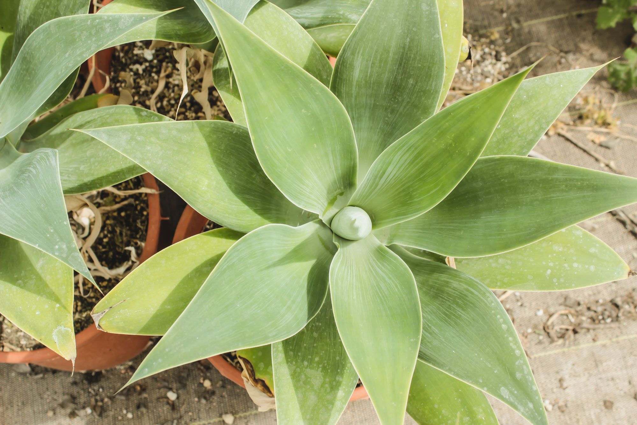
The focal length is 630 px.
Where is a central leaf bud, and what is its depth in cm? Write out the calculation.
Position in the image: (351, 223)
Edge pixels: (332, 222), (370, 225)
Apparent size = sqrt((370 - 332)**2 + (225 - 222)**2) = 38 px
True size ~ 3.1 cm
Distance = focal length * true size / apparent size = 630 * 3.1 / 38 = 51.4 cm
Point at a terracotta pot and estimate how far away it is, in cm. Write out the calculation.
Position in the image: (218, 362)
Edge pixels: (178, 224), (350, 400)
Apparent size = sqrt((350 - 178)**2 + (400 - 224)**2) = 246 px
True size ~ 26.6 cm
Distance = focal length * true size / apparent size = 630 * 26.6 / 246 = 68.1 cm
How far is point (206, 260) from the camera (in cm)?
52.7
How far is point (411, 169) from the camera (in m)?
0.48
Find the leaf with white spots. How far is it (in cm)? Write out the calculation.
Position in the image: (549, 264)
Edge pixels: (458, 269), (621, 259)
Apparent size = sqrt((621 - 458)**2 + (269 - 259)**2) = 163 px
True size ~ 13.8 cm
Distance = focal length * true size / apparent size = 630 * 13.8 / 163 = 53.3 cm
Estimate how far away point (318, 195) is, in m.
0.52
